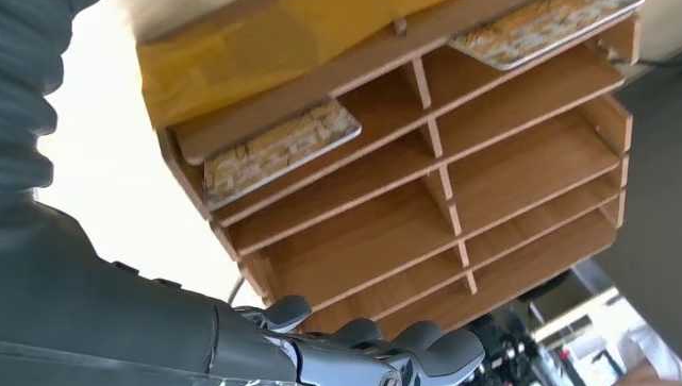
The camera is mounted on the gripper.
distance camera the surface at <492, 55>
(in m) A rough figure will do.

0.16 m, roughly.

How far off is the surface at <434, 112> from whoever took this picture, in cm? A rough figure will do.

About 20 cm.

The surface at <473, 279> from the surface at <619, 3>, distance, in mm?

My estimate is 172 mm.

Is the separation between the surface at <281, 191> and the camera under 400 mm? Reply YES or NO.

YES

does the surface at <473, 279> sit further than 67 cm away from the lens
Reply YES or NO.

NO

